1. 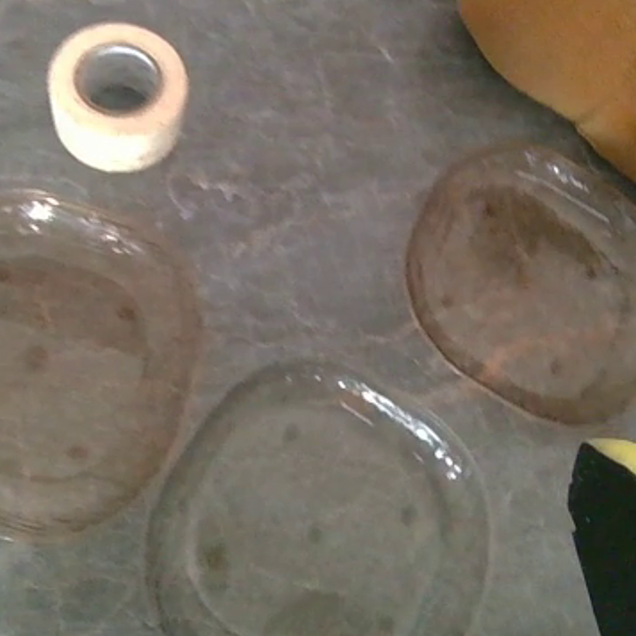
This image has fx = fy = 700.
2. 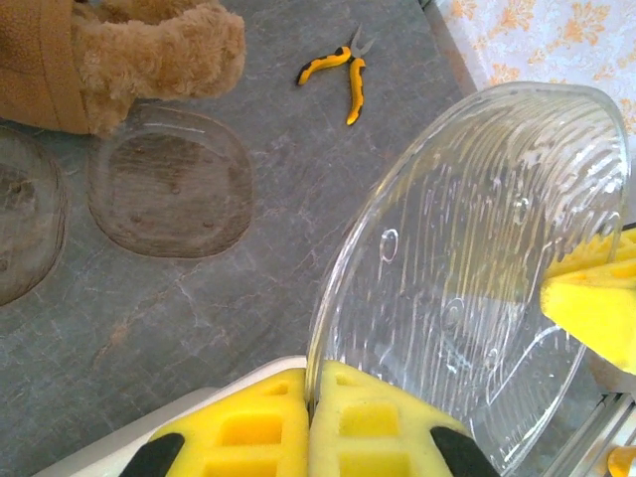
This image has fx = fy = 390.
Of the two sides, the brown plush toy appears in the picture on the left.
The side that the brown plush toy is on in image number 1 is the right.
